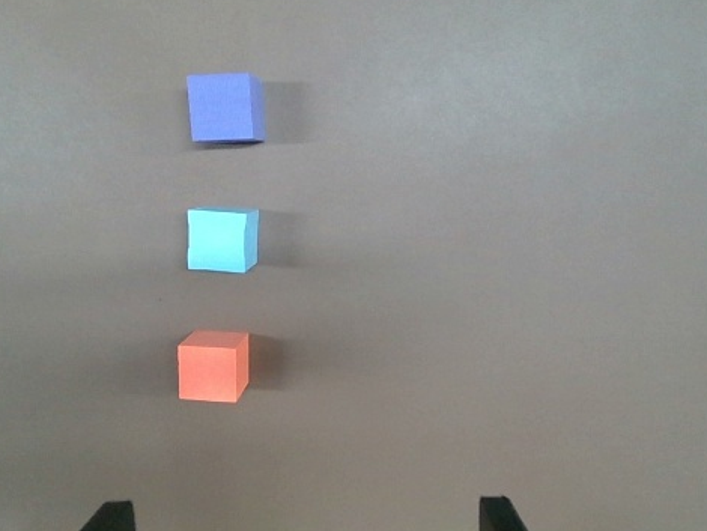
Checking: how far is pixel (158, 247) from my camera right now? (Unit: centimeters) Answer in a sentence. The range from the camera to pixel (158, 247) is 64.5 cm.
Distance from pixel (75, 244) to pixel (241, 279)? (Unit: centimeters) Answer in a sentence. The direct distance between pixel (241, 279) and pixel (75, 244) works out to 19.1 cm.
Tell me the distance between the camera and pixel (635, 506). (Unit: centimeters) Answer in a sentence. Relative to the camera, pixel (635, 506) sits at a depth of 66.9 cm.
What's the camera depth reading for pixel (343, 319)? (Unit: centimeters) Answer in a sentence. The depth at pixel (343, 319) is 64.8 cm.
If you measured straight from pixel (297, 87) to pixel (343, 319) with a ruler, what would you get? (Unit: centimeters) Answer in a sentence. Taking depth into account, pixel (297, 87) and pixel (343, 319) are 25.0 cm apart.
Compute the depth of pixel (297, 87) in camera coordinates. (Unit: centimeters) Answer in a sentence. Looking through the camera, pixel (297, 87) is about 60.5 cm away.
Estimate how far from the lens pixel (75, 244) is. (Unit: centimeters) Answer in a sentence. From the viewpoint of this photo, pixel (75, 244) is 64.8 cm away.
